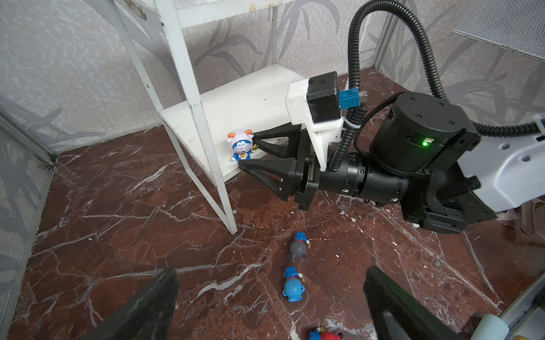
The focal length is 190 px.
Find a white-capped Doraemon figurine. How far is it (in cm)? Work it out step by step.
Position in the image: (241, 137)
Endpoints: (231, 147), (252, 142)
Size in the image = sqrt((252 - 231)^2 + (147 - 142)^2) = 22 px
Real size ≈ 2.7 cm
Depth = focal length * real size / size in the image = 190 * 2.7 / 22 = 23.3 cm
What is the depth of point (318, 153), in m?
0.20
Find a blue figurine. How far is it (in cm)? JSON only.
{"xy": [294, 288], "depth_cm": 30.3}
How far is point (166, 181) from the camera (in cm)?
45.9
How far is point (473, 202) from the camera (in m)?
0.20
